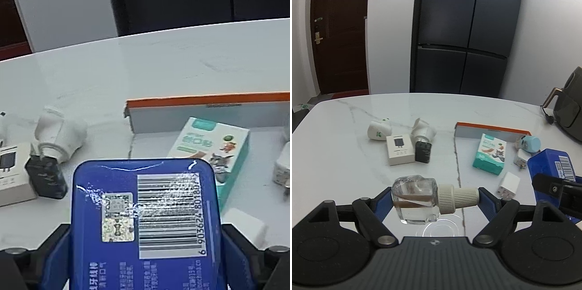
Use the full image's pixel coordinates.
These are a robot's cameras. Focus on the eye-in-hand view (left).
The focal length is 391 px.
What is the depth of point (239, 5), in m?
1.413
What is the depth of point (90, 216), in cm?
13.1
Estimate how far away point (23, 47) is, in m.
2.325
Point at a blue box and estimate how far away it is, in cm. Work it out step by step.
Pixel: (150, 244)
Edge pixels: (71, 250), (221, 253)
Apparent span = sqrt((221 - 71)^2 + (253 - 250)^2) = 150 px
True span ≈ 4.9 cm
Depth = focal length * true span / apparent span = 391 * 4.9 / 150 = 12.8 cm
